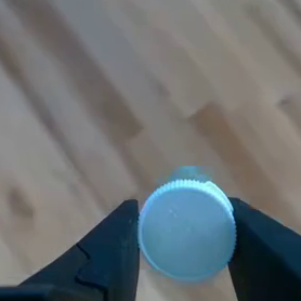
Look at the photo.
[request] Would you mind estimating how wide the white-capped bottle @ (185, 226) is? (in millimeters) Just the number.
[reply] 28
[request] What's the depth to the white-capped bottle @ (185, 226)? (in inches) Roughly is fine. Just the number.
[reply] 4
